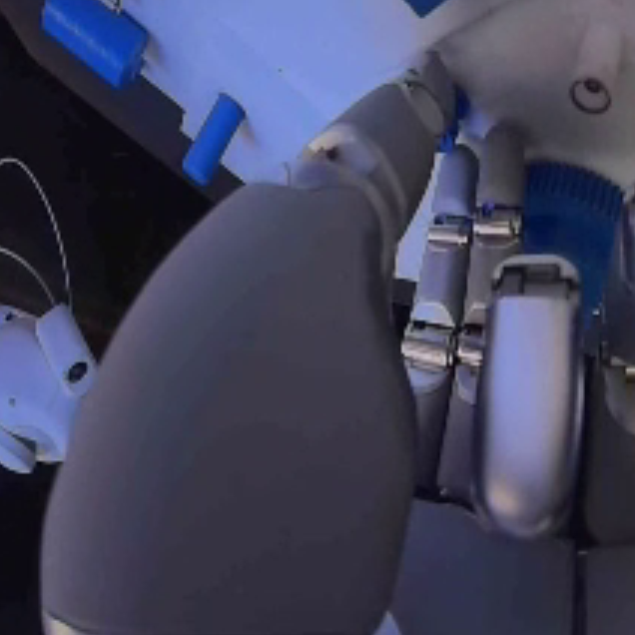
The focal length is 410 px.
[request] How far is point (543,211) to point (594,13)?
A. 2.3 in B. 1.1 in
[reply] A.
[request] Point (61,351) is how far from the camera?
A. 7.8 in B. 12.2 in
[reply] B.
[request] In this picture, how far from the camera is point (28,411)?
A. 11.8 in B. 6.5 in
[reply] A.
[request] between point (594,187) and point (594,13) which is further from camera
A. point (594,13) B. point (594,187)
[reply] B.
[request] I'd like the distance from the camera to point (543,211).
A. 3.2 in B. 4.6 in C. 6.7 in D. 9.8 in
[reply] B.
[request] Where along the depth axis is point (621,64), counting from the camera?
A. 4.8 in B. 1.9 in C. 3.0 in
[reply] C.
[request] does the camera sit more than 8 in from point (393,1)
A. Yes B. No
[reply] B.
